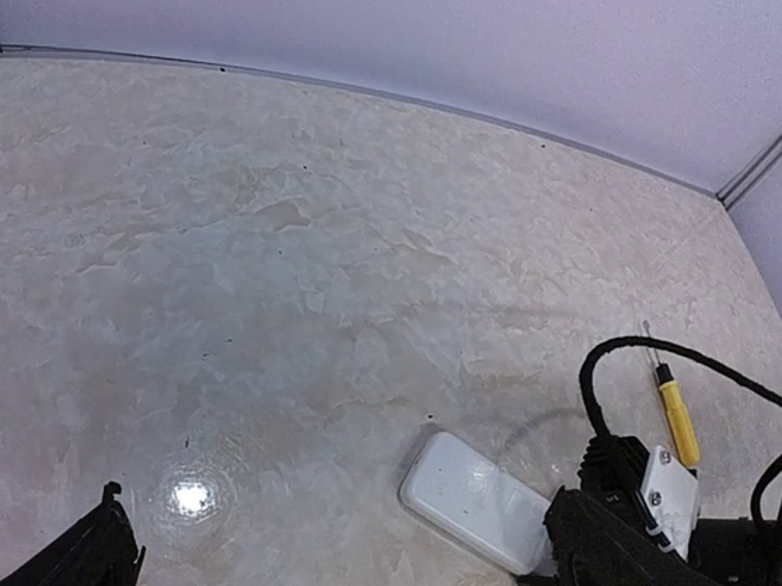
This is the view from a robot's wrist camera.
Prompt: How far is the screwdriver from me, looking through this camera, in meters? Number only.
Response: 0.381

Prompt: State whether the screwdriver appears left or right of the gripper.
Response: right

